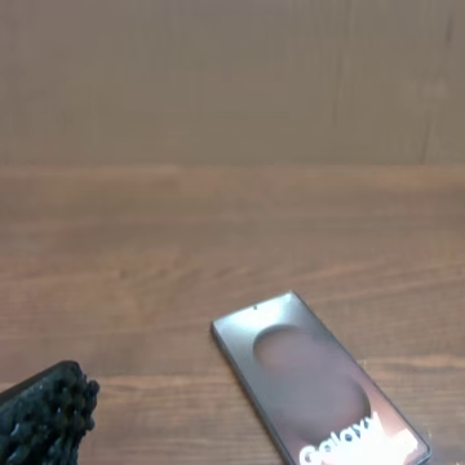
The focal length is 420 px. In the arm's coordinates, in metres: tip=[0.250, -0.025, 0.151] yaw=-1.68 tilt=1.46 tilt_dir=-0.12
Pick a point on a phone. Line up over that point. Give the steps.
Phone: at (336, 425)
Going straight down, the gripper lands: below the image
Error right in the image ≈ 0.042 m
Error up in the image ≈ 0.093 m
Image right, in the arm's axes = (cos(yaw), sin(yaw)) = (cos(-1.68), sin(-1.68)) = (-0.109, -0.994)
Image up, in the arm's axes = (-sin(yaw), cos(yaw)) = (0.994, -0.109)
Move = error right × image right + error up × image up = 0.042 × (-0.109, -0.994) + 0.093 × (0.994, -0.109) = (0.088, -0.052) m
New position = tip + move = (0.250, -0.025) + (0.088, -0.052) = (0.338, -0.077) m
Distance to move = √(0.088² + (-0.052)²) = 0.102 m
Lined up before the move (within 0.02 m)? 0.102 ≥ 0.02, so no
